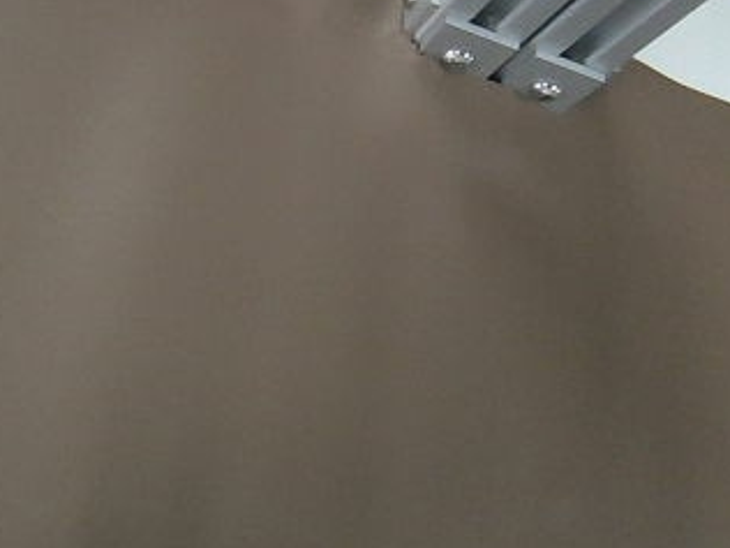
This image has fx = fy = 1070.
Operator: Guess how far pixel (x=271, y=230) is from the lens. (Unit: cm)
Robot: 30.9 cm.
Operator: which is deeper pixel (x=726, y=257) or pixel (x=359, y=213)
Robot: Pixel (x=726, y=257).
Operator: What distance is pixel (x=326, y=193) from the camera at in cm?
Robot: 32.2 cm.
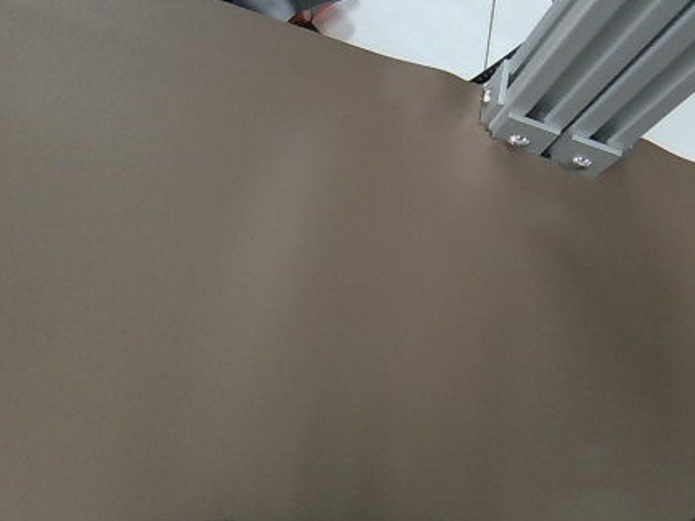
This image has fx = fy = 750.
Operator: Guess how far pixel (x=406, y=98) is from the lens. (Unit: cm)
Robot: 34.0 cm.
Operator: which is deeper pixel (x=103, y=489) or pixel (x=682, y=380)
Robot: Pixel (x=682, y=380).
Operator: What distance is pixel (x=41, y=222) from the camera at in cm?
Robot: 27.8 cm.
